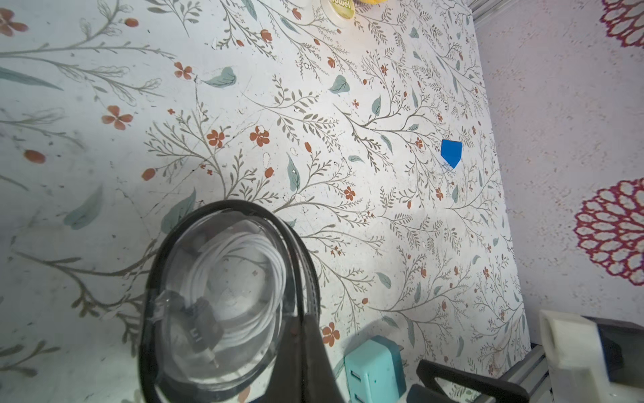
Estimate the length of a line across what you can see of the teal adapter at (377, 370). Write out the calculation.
Physical size ≈ 5.1 cm
Edge pixels: (346, 376), (402, 366)
Size in the image = √((402 − 346)² + (376 − 366)²) = 57 px
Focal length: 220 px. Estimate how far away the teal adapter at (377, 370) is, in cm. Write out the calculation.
Depth = focal length × physical size / size in the image = 220 × 5.1 / 57 = 19.7 cm
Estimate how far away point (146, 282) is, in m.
0.128
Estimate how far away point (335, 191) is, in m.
0.218
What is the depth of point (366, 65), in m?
0.279
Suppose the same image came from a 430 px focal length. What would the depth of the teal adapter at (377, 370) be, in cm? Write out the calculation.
Depth = focal length × physical size / size in the image = 430 × 5.1 / 57 = 38.5 cm
